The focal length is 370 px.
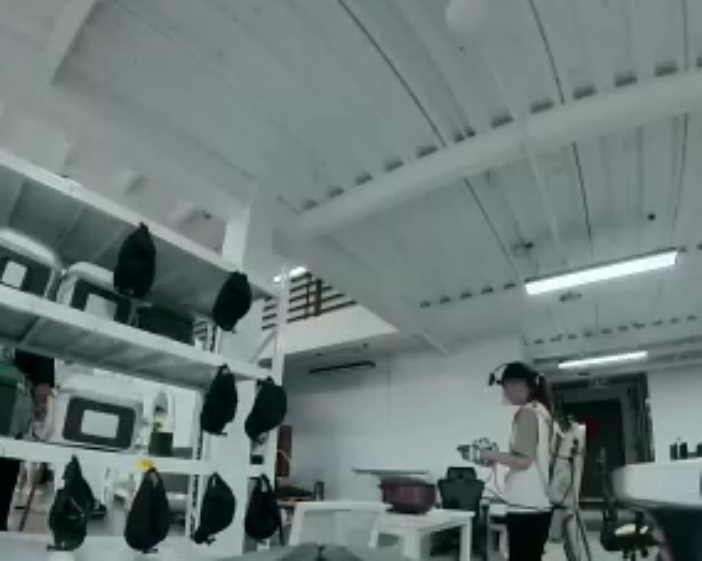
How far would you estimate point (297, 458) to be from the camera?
4.92 metres

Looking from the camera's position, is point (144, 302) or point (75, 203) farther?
point (144, 302)

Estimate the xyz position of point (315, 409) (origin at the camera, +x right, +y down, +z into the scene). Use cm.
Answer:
(-51.4, 188.8, 525.3)

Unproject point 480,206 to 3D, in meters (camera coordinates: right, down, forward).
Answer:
(0.960, -0.568, 2.801)

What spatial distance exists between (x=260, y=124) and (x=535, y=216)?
210.1cm

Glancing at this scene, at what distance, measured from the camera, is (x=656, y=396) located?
509.7cm

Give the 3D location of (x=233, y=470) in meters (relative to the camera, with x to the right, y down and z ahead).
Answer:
(-0.457, 0.737, 1.280)

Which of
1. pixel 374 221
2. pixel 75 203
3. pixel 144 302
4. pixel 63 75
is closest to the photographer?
pixel 75 203

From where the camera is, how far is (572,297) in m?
3.29

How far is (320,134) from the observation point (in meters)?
2.30

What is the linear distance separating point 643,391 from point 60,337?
7.38 m

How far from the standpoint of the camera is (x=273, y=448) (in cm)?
148.0

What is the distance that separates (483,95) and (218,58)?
140.0 cm

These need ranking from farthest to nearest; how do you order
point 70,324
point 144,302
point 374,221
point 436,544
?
point 436,544
point 374,221
point 144,302
point 70,324

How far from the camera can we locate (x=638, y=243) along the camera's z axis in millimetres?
2986

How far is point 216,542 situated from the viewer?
1437 mm

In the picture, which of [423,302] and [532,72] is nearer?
[532,72]

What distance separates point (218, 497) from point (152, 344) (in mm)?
601

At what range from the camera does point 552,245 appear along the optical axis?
3189mm

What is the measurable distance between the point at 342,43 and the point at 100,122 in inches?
51.77

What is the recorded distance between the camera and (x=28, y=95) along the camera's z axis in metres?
1.48

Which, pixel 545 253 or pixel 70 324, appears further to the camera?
pixel 545 253

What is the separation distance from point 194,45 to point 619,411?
702.2 centimetres
